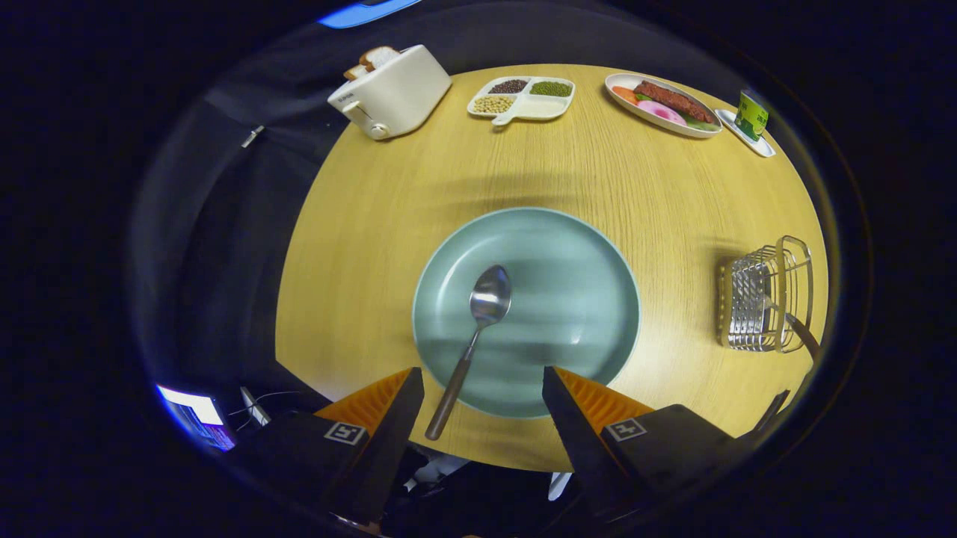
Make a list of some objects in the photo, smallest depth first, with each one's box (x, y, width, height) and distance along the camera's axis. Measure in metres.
1. light green plate: [412, 208, 227, 210], 0.209 m
2. metal spoon: [425, 265, 86, 175], 0.228 m
3. white divided tray: [467, 75, 109, 51], 0.274 m

